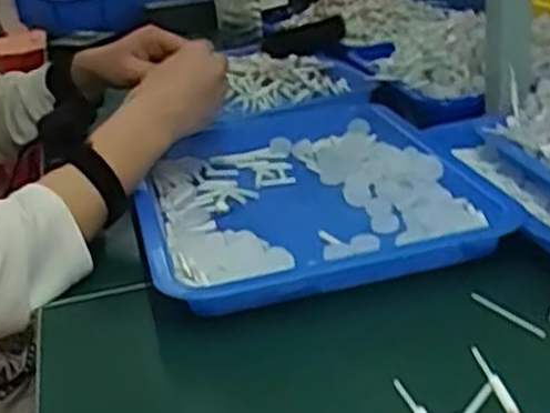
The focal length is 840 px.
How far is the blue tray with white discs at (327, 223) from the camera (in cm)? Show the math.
Opposite edges: (150, 279), (510, 203)
Physical size ≈ 30.9 cm
Apparent size = √((510 − 150)² + (279 − 203)²) = 368 px
Depth = focal length × physical size / apparent size = 840 × 30.9 / 368 = 70.5 cm
